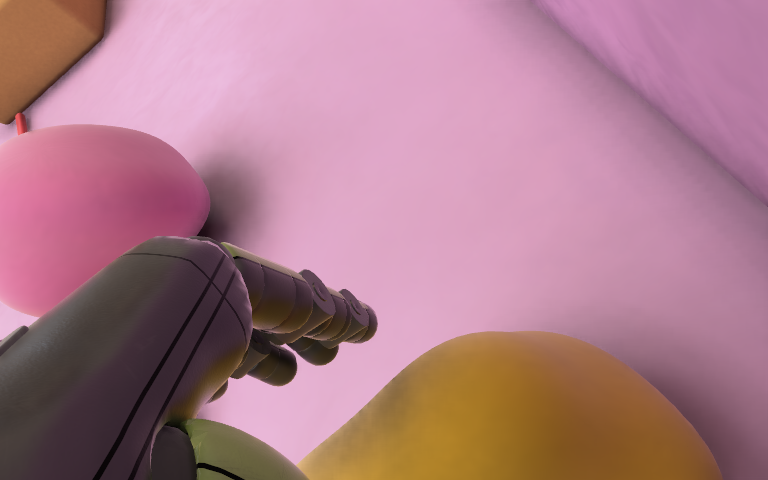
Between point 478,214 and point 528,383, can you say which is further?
point 478,214

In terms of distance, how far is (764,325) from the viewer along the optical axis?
0.850 feet

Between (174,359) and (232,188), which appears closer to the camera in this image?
(174,359)

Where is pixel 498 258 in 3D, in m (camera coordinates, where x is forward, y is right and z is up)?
(0.347, 0.062, -0.010)

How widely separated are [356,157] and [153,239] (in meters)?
0.33

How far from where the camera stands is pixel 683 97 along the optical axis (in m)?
0.28

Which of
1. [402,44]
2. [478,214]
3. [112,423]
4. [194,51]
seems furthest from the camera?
[194,51]

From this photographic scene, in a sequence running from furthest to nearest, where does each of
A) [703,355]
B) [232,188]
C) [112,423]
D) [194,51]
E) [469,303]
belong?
1. [194,51]
2. [232,188]
3. [469,303]
4. [703,355]
5. [112,423]

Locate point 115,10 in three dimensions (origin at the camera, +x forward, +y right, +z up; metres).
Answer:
(0.920, -0.387, 0.331)

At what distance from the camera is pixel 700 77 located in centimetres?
24.4

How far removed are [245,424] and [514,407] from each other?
0.829 feet

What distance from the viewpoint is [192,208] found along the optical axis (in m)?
0.45

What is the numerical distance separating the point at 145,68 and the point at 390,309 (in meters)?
0.54

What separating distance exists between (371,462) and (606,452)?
0.07m

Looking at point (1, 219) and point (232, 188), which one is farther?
point (232, 188)

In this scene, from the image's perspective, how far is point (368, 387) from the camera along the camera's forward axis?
35.7cm

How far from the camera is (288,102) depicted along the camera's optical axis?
0.54 m

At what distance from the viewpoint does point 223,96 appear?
612 mm

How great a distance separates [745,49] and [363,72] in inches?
13.34

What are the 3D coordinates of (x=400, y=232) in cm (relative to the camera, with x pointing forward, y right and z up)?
(39.8, 1.0, 0.5)

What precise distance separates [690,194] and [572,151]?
7.0 cm

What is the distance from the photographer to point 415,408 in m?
0.20

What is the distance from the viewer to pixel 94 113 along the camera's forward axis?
0.78 m
